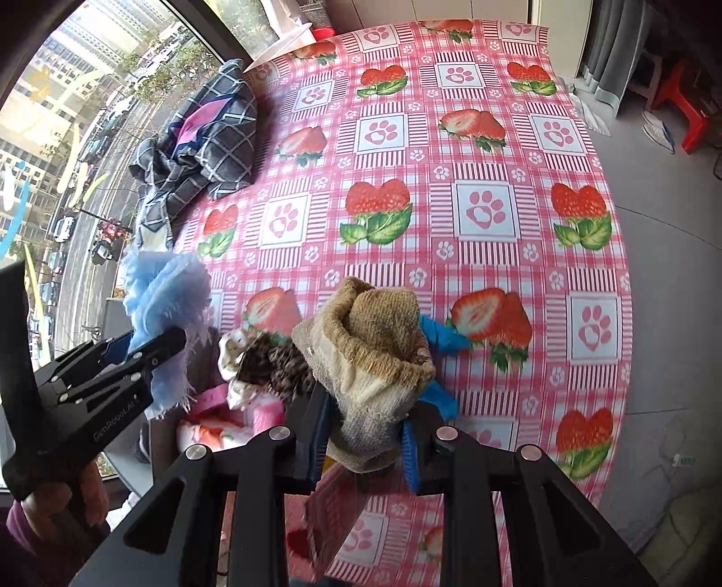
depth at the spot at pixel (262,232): 13.3 inches.
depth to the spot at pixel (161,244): 15.5 inches.
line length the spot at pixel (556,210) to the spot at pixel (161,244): 23.5 inches.
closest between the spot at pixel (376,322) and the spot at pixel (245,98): The spot at pixel (376,322).
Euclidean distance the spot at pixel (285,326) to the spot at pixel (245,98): 15.6 inches.
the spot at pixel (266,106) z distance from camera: 15.7 inches.
